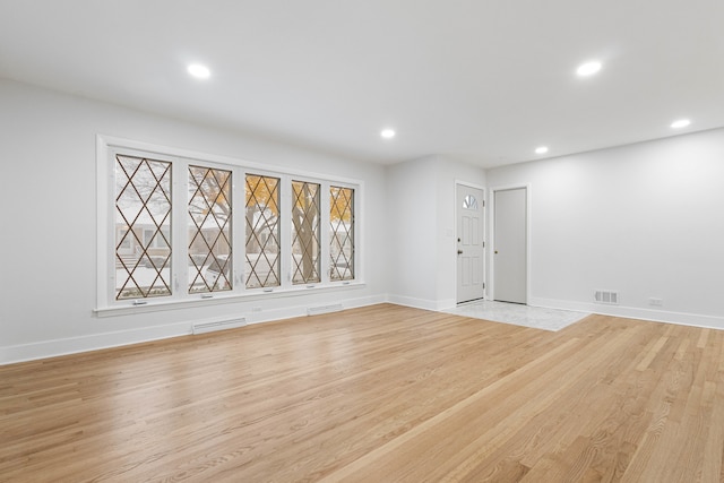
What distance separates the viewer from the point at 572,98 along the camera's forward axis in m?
3.29

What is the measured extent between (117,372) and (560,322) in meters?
4.82

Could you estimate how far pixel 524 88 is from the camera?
10.1ft

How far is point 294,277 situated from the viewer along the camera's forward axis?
16.3ft

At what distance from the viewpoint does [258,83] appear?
9.82ft

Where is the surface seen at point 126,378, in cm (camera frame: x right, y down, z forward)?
(-179, 104, 260)

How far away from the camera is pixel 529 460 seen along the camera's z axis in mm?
1599

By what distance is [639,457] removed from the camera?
162 centimetres

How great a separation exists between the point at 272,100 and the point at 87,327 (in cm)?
282

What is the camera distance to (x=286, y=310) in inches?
186

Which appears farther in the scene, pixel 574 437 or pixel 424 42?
pixel 424 42

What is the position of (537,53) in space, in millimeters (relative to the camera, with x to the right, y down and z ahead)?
(1294, -1382, 2516)

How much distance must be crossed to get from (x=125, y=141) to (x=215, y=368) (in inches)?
98.0

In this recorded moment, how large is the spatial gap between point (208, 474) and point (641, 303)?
17.8ft

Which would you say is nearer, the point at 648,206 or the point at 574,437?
the point at 574,437

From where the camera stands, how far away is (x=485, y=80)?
2.95 m

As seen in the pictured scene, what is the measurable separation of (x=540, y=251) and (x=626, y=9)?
4105mm

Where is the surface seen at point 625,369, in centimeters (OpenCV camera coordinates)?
(215, 105, 280)

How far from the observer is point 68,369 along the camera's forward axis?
2.79m

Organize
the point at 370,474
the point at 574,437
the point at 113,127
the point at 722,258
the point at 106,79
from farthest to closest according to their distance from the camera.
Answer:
the point at 722,258
the point at 113,127
the point at 106,79
the point at 574,437
the point at 370,474

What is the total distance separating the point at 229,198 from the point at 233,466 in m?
3.35

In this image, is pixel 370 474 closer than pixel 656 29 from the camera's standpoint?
Yes

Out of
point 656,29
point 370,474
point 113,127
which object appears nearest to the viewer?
point 370,474
